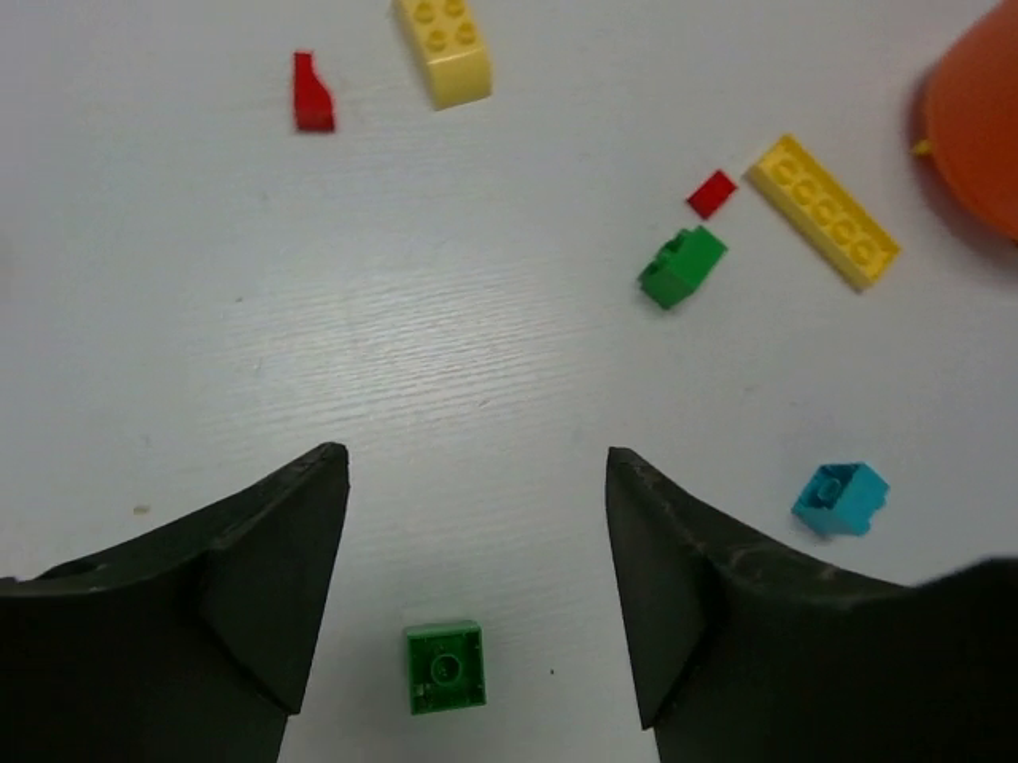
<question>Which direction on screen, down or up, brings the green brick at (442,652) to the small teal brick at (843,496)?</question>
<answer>up</answer>
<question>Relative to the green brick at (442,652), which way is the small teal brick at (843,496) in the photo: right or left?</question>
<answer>right</answer>
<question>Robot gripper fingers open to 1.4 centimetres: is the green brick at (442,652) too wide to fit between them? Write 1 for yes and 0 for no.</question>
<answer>1</answer>
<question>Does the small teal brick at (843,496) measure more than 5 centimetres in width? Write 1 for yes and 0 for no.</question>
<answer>0</answer>
